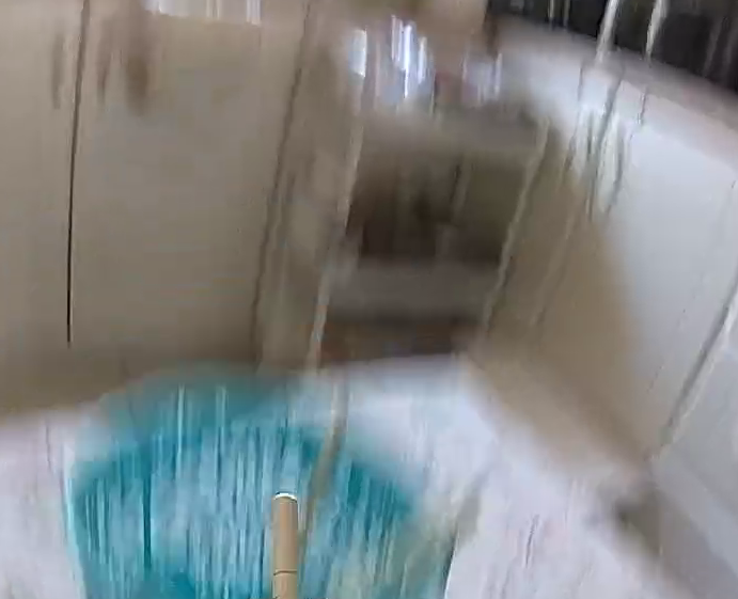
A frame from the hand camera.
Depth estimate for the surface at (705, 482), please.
Depth: 81.9 cm.

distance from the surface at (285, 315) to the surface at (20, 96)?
Around 60.1 cm.

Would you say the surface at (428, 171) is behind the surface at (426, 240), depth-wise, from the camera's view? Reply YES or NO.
YES.

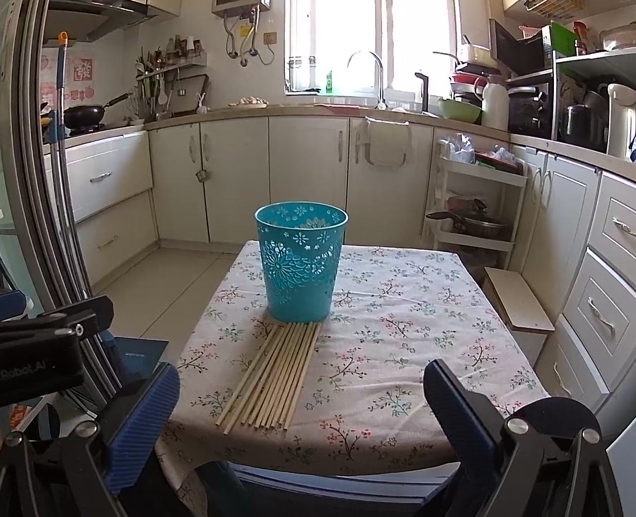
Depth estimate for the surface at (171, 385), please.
Depth: 9.3 cm.

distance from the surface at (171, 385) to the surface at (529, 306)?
Around 101.9 cm.

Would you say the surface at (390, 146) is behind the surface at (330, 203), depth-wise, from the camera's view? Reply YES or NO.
NO.

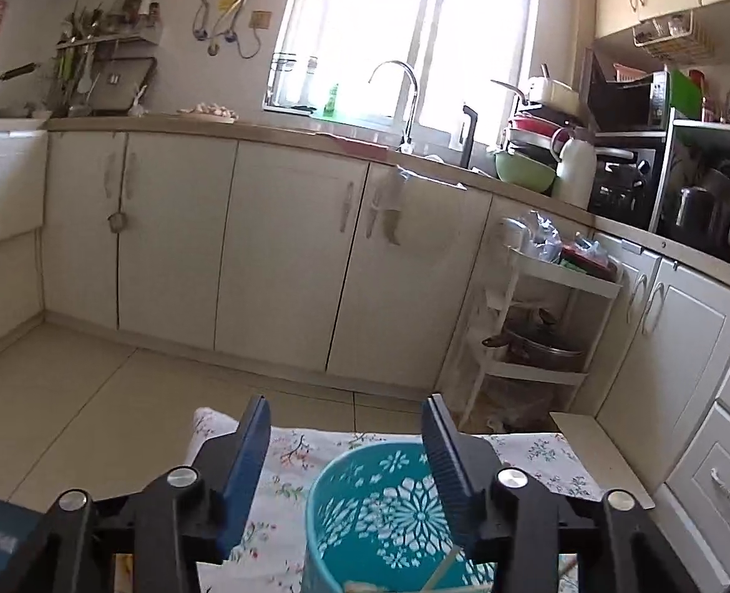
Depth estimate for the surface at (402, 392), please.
Depth: 124.4 cm.

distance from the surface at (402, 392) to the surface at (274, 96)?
Around 127.0 cm.

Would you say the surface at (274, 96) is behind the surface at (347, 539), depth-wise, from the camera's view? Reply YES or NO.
YES.

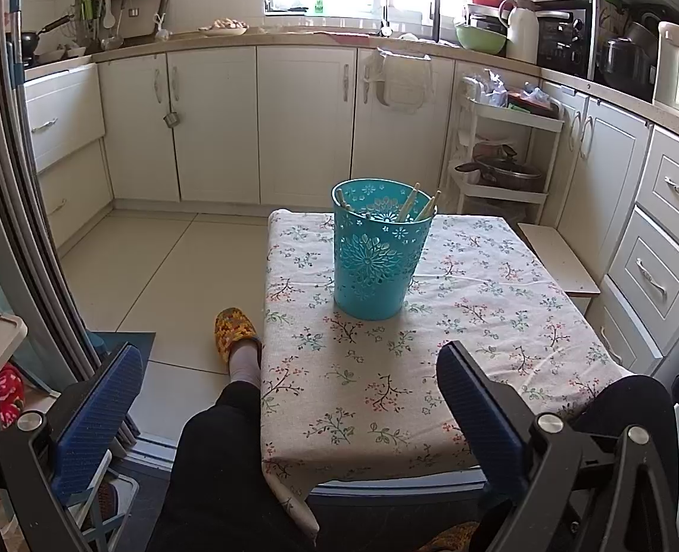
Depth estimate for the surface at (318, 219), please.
Depth: 70.4 cm.

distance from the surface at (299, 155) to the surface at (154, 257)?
Around 68.5 cm.

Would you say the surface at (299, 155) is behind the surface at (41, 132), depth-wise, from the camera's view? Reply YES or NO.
YES.

